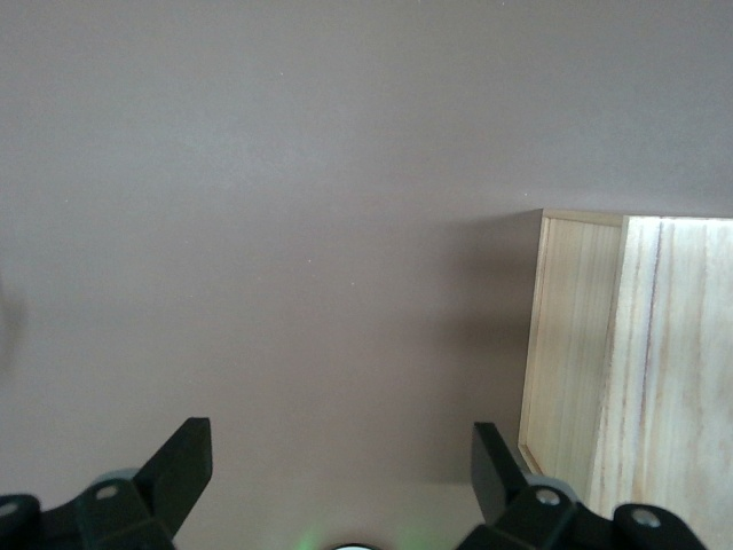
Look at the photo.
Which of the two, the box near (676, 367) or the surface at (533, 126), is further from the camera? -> the surface at (533, 126)
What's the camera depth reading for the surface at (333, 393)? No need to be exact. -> 640 millimeters
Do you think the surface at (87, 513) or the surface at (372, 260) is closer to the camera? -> the surface at (87, 513)
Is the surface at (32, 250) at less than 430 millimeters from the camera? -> no
